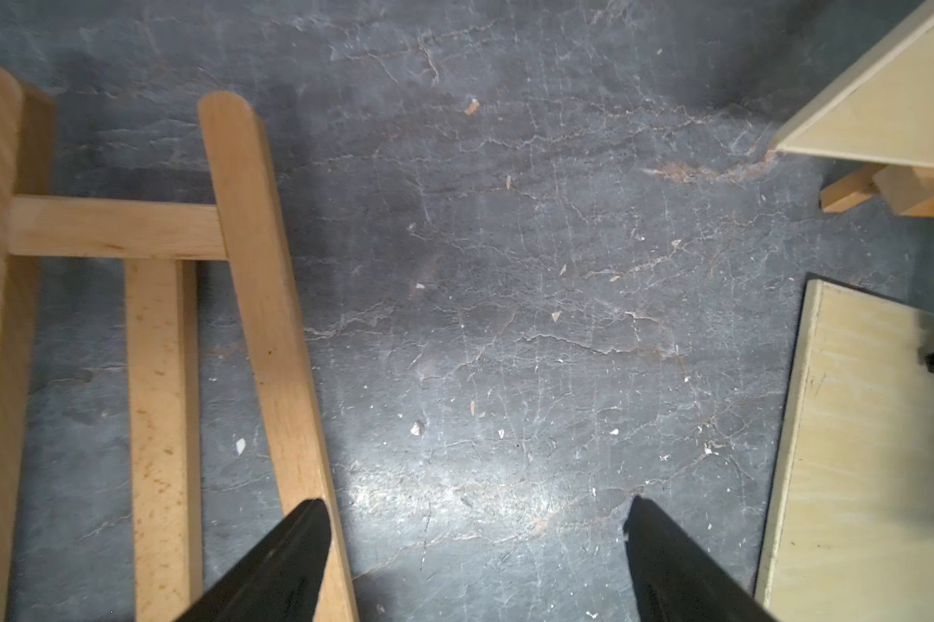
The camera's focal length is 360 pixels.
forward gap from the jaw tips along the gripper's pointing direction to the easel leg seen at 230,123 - 8.1 cm
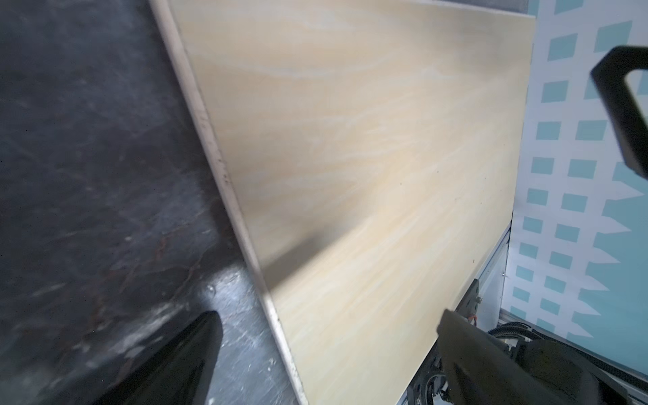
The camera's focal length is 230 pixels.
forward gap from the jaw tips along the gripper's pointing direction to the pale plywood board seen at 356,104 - 6.3 cm
